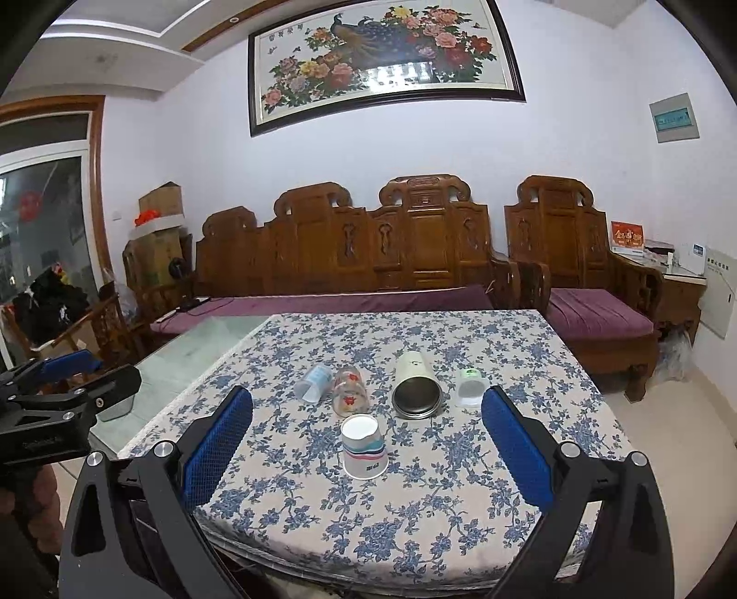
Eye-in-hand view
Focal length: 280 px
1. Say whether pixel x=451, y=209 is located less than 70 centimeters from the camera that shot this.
no
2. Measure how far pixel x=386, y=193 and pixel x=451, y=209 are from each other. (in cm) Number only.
38.4
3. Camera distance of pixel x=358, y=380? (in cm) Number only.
54.8
